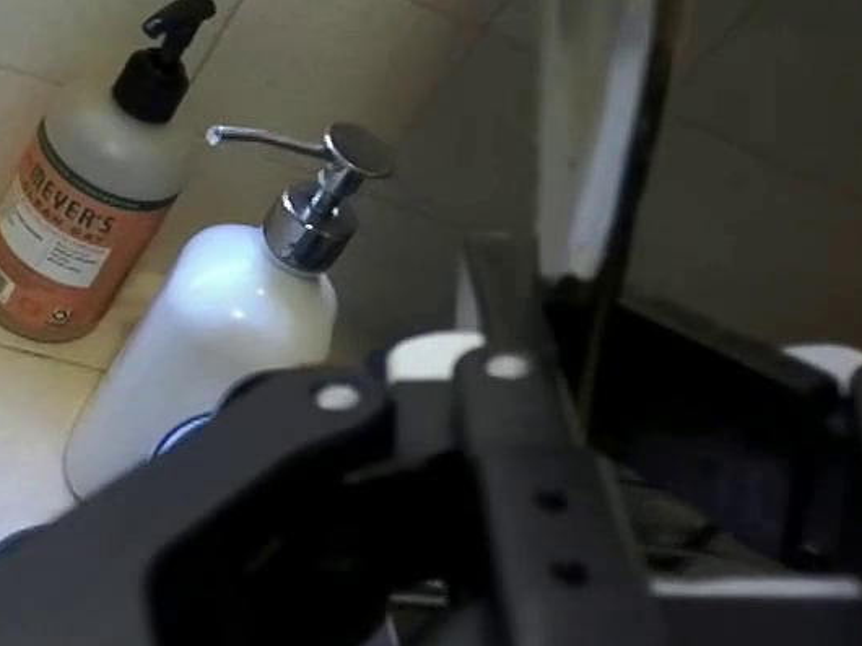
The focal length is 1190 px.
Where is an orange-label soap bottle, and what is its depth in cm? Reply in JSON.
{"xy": [93, 191], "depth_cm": 49.8}
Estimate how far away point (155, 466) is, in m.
0.108
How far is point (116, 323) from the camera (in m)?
0.587
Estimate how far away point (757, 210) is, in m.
0.660
